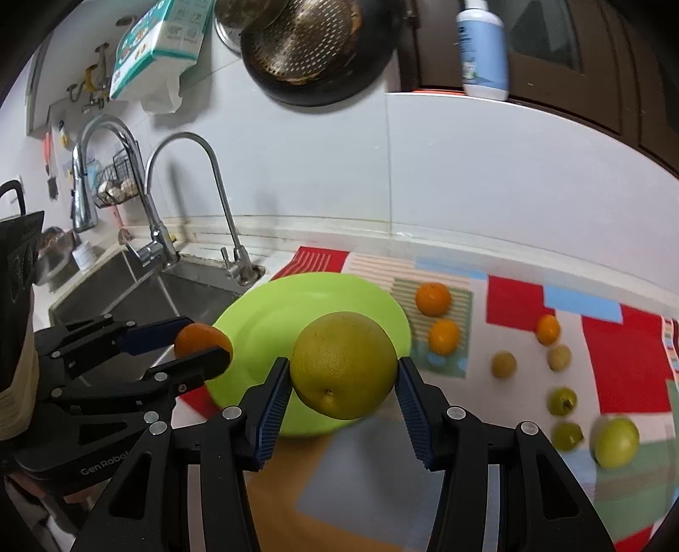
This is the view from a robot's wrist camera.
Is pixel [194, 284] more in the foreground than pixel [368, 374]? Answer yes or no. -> no
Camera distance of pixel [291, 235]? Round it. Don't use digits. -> seventeen inches
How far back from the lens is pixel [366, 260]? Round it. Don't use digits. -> fifteen inches
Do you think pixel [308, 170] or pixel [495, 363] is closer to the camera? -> pixel [495, 363]
